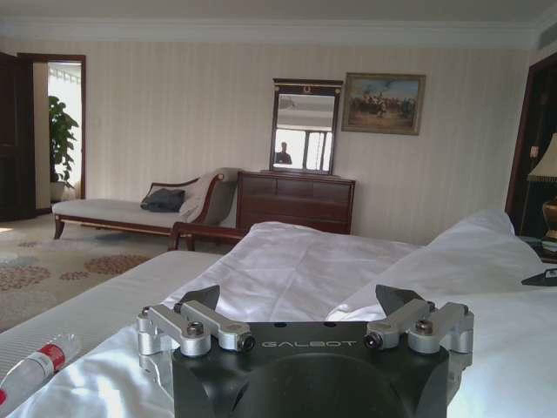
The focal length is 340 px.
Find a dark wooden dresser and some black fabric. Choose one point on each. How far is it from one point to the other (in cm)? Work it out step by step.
Dark wooden dresser: at (312, 200), depth ≈ 335.6 cm
Black fabric: at (161, 200), depth ≈ 351.2 cm
Offset across the image ≈ 152.9 cm
Depth offset = 351.2 - 335.6 = 15.6 cm
Straight-line distance = √(offset across the image² + depth offset²) = √(152.9² + 15.6²) = 153.7 cm
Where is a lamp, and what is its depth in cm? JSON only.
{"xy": [544, 171], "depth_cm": 224.7}
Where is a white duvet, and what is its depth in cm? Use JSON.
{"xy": [289, 273], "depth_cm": 108.3}
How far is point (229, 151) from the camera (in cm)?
393.0
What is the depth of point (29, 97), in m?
4.286
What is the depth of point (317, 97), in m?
3.653
